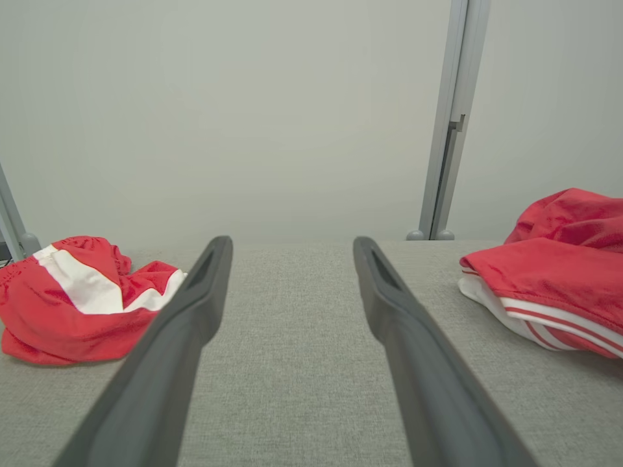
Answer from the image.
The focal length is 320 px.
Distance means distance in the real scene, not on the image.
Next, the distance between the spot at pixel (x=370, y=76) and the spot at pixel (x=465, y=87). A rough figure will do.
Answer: about 19 centimeters
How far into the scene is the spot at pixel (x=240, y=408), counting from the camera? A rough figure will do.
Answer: about 22 centimeters
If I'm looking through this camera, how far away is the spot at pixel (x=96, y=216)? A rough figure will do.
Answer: about 74 centimeters
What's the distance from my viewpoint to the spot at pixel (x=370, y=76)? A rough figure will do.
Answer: about 61 centimeters
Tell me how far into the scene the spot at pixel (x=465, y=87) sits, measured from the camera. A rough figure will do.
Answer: about 62 centimeters
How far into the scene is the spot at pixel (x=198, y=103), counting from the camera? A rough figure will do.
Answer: about 63 centimeters
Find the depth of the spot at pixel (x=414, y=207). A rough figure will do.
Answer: about 73 centimeters
